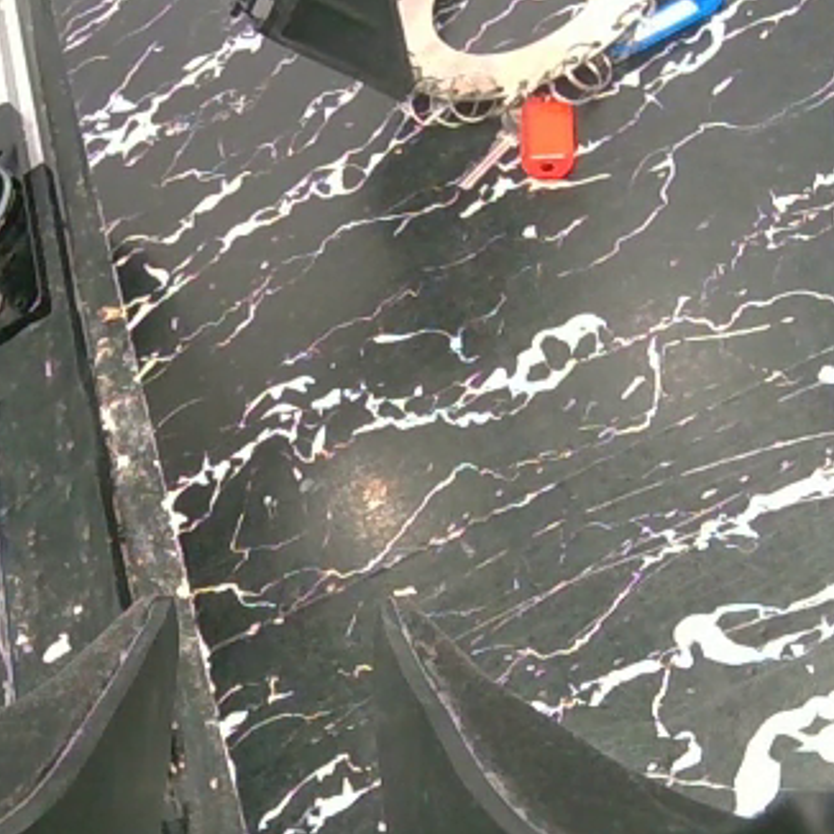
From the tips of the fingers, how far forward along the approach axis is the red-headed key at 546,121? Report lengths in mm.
324 millimeters

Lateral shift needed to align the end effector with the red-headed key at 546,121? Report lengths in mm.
Right 116 millimeters

